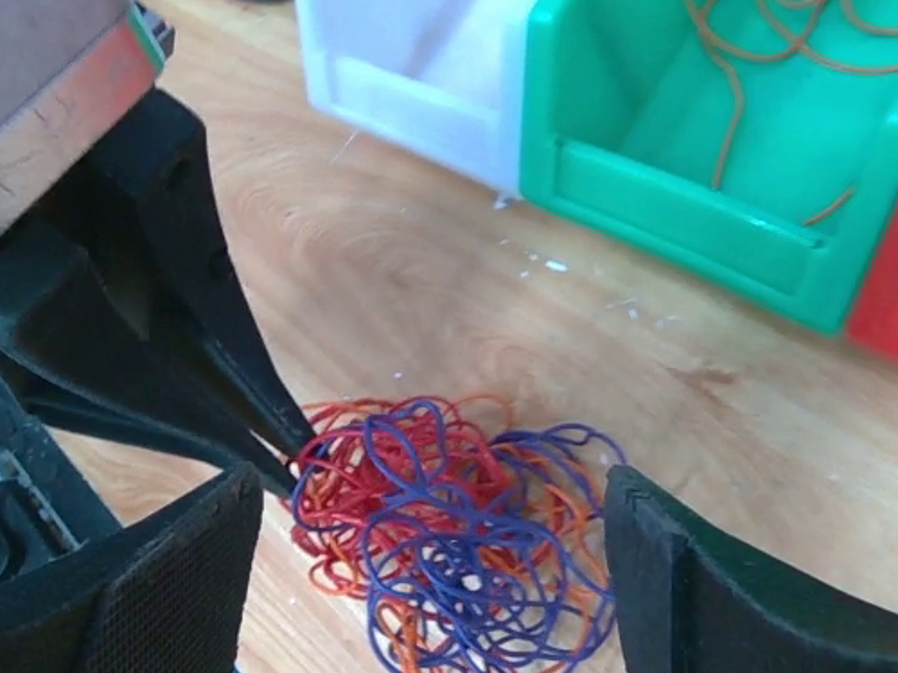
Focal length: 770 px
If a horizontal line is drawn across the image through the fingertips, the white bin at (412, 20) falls above it.
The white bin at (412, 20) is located 10.8 in from the end effector's fingertips.
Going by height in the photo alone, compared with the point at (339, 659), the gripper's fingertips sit higher.
